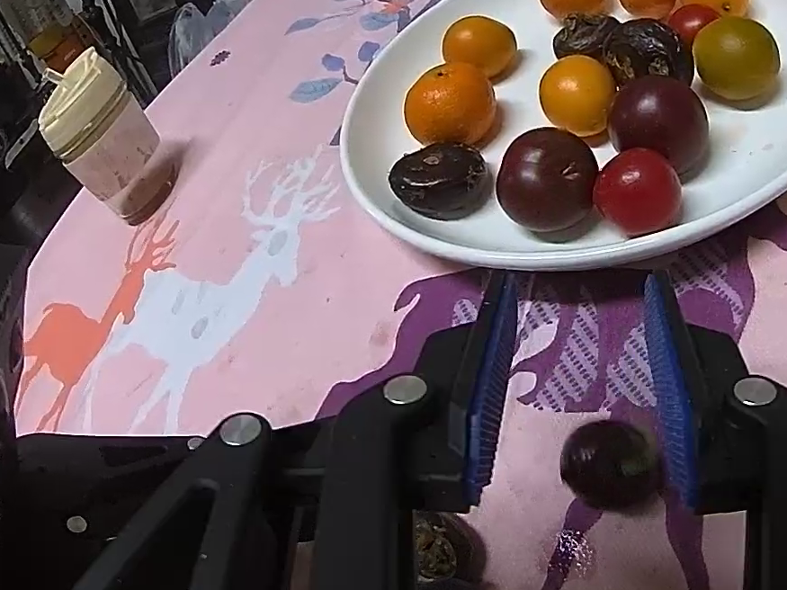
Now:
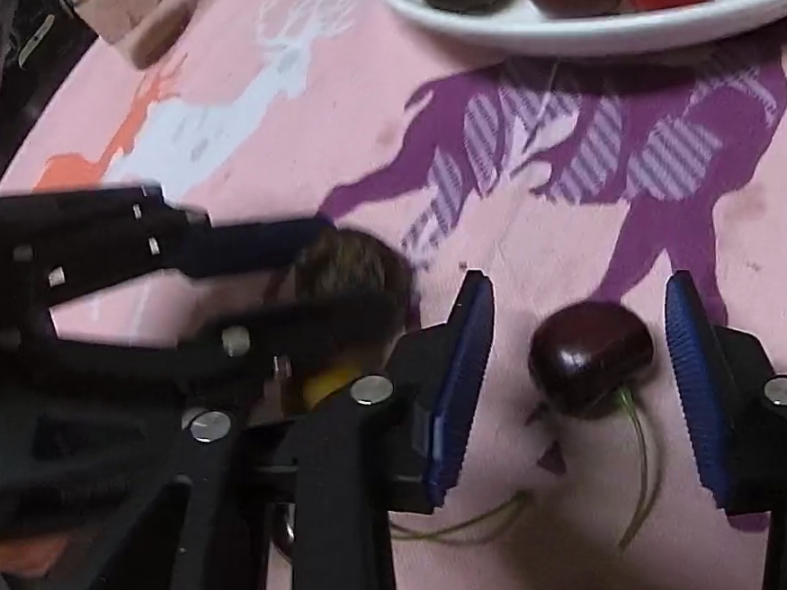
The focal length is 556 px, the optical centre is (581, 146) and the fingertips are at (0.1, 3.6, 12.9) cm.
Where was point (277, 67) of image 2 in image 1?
[267, 249]
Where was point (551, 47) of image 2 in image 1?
[528, 264]
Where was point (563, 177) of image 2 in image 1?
[547, 385]
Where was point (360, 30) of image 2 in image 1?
[345, 217]
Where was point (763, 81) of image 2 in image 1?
[730, 280]
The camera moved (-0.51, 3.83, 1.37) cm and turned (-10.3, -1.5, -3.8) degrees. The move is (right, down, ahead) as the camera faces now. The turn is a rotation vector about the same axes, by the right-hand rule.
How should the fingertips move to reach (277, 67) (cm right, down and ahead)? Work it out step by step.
In image 1: (267, 249)
Lens distortion: too large to triangulate
Estimated depth: about 25.9 cm
Right of the camera: about -16.0 cm
Down from the camera: about -4.2 cm
From the fingertips = (right, down, depth) - fingertips = (-16.0, -4.2, 25.9) - (0.1, 3.6, 12.9) = (-16.1, -7.8, 13.0) cm
Would the fingertips close on that exact spot? no
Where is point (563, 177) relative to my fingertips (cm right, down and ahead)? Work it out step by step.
In image 1: (547, 385)
Lens distortion: too large to triangulate
Estimated depth: about 17.5 cm
Right of the camera = (x - centre x) * depth / focal length = (563 - 581) * 17.5 / 556 = -0.6 cm
Down from the camera = (y - centre y) * depth / focal length = (177 - 146) * 17.5 / 556 = 1.0 cm
From the fingertips = (right, down, depth) - fingertips = (-0.6, 1.0, 17.5) - (0.1, 3.6, 12.9) = (-0.7, -2.6, 4.6) cm
Would the fingertips close on that exact spot? no
